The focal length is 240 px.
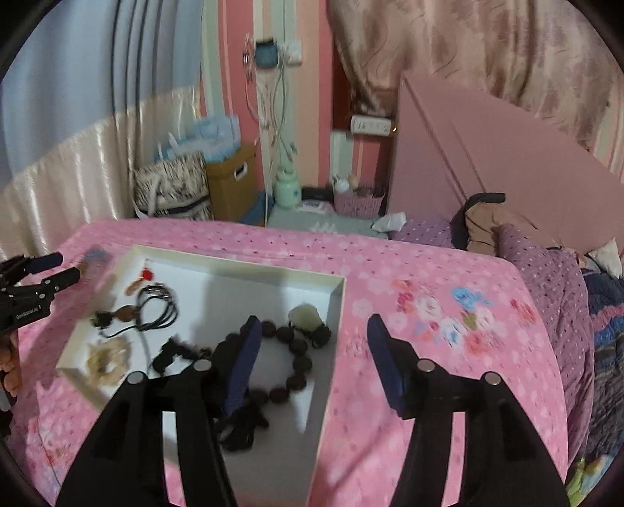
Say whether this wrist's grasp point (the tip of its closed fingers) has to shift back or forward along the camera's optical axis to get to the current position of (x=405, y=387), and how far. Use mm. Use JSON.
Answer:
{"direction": "back", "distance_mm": 63}

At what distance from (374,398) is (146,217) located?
29.53 inches

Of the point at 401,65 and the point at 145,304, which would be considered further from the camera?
the point at 401,65

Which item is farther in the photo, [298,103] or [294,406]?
[298,103]

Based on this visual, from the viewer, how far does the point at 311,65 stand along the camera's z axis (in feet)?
2.149

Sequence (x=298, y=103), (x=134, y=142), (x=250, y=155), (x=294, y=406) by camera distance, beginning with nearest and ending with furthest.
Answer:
(x=294, y=406) < (x=134, y=142) < (x=298, y=103) < (x=250, y=155)

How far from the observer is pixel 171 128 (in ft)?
2.482

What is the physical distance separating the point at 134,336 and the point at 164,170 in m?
0.534

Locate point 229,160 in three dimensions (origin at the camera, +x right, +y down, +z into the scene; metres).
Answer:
(-0.285, -0.329, 0.743)

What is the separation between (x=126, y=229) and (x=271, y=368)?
40.7cm

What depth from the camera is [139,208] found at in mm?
609

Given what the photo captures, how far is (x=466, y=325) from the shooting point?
0.241 metres

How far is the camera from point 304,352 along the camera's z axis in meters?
0.223

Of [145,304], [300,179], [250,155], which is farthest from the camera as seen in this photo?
[300,179]

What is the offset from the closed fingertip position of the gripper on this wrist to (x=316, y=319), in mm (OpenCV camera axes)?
(3, 32, 127)

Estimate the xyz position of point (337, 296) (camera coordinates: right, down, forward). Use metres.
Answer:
(0.028, 0.046, 0.274)

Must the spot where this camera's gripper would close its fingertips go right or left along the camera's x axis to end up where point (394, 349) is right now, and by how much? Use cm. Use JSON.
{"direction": "right", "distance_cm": 3.0}

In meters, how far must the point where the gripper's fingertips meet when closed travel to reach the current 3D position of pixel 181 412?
0.088

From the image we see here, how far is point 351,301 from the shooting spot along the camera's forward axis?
27.6cm

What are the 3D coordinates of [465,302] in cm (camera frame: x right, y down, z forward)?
(20.1, 6.0, 26.7)

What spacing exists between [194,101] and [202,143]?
236 millimetres

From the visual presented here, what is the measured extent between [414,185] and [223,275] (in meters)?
0.714

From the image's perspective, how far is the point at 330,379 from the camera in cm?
18.5

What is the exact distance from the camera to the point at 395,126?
2.274ft

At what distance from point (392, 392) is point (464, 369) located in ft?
0.658

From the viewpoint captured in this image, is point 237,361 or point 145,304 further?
point 145,304

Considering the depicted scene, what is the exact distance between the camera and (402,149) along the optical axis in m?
0.702
